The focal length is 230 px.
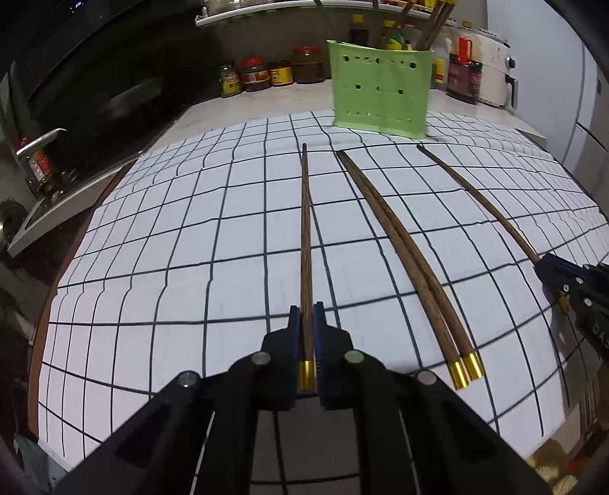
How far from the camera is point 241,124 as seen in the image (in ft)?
1.182

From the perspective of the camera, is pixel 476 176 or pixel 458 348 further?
pixel 476 176

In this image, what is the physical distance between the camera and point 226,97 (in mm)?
596

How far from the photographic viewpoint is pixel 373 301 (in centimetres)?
13.2

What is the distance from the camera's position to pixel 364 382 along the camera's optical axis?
0.060 meters

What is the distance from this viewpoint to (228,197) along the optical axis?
21.0 cm

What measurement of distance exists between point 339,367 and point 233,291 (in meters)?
0.094

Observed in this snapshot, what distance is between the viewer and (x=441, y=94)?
1.676 ft

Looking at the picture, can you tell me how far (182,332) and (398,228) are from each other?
166 millimetres

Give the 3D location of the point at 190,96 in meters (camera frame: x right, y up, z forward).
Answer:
(-0.391, 0.554, 0.602)

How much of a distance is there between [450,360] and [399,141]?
0.849ft

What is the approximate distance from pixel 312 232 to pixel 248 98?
56.9 centimetres

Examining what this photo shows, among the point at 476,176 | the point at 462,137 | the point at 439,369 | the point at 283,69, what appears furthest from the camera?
the point at 283,69

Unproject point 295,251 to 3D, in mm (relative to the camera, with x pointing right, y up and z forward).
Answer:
(-6, 3, 161)

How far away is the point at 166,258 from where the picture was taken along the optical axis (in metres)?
0.168

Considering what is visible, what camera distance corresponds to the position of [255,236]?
0.571ft

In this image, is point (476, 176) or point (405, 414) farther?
point (476, 176)

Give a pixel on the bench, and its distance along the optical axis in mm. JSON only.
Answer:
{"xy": [243, 114], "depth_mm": 415}
